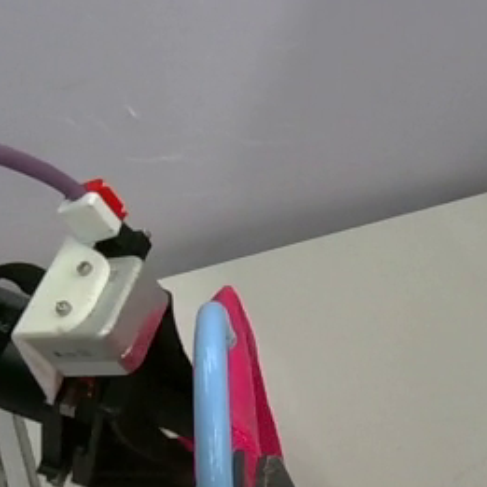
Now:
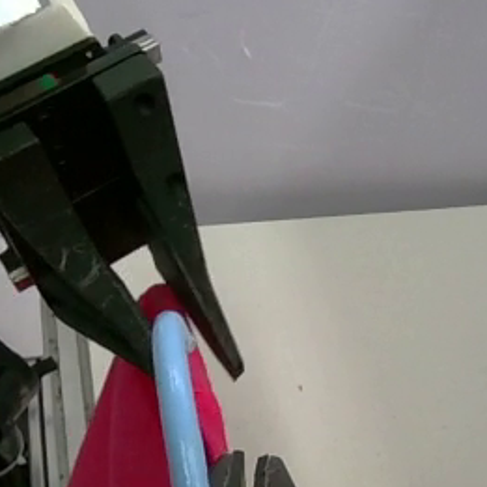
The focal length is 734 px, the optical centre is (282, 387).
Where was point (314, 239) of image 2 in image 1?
[239, 280]
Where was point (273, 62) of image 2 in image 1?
[161, 116]
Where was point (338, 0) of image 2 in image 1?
[214, 46]
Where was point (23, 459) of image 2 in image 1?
out of view
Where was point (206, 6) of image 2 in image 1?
[81, 75]
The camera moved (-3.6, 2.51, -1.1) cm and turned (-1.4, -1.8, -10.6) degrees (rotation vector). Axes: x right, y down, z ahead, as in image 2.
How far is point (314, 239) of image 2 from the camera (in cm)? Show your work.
Same point in image 1: (239, 280)
Lens distortion: small
With the camera's turn undone = (239, 280) rotated by (1.4, 1.8, 10.6) degrees = (284, 258)
Parallax in x = 284 - 314 = -30 px
Pixels from centre = 284 - 282 = 2 px
Depth = (focal length * move right - pixels from centre * move ahead) / parallax = (734 * (-3.6) - 2 * (-1.1)) / (-30) = (-2642.4 - (-2.2)) / (-30) = -2640.2 / (-30) = 88.0 cm
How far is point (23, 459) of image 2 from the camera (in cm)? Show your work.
Same point in image 1: out of view, so can't triangulate
Depth: about 66.8 cm
